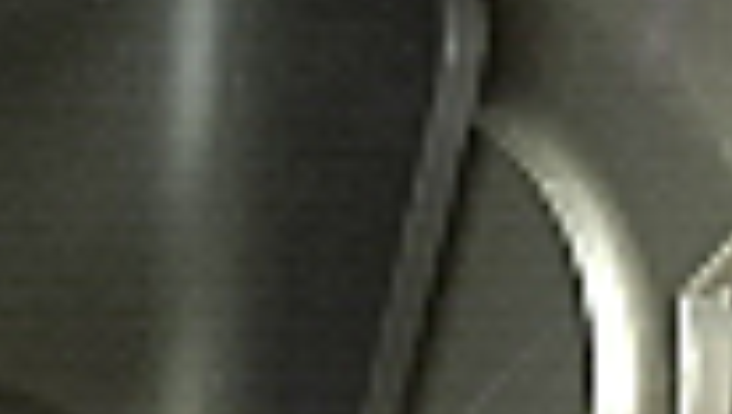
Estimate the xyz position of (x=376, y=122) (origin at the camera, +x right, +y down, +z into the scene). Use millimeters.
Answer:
(2, -16, 186)

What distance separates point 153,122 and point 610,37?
8.8cm

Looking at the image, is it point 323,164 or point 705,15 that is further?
point 323,164

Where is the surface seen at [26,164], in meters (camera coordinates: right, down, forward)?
(-0.062, -0.007, 0.178)

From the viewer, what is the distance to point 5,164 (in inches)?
6.92

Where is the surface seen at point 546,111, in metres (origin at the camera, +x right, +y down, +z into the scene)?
(0.035, -0.018, 0.184)

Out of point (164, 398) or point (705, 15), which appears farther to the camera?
point (164, 398)

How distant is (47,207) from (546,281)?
95 mm

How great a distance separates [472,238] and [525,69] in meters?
0.035

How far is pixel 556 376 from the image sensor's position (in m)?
0.179

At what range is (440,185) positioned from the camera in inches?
7.33

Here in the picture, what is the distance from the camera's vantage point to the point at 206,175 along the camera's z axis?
7.85 inches

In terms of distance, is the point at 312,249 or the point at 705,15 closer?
the point at 705,15

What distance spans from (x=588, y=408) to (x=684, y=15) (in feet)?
0.235

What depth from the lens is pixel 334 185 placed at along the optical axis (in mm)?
193

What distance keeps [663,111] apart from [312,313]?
0.268ft

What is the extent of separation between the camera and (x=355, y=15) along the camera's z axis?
0.607 feet

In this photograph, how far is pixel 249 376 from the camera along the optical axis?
0.210m

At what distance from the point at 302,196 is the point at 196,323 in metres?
0.038

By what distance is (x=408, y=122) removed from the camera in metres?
0.183

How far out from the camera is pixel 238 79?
0.195m
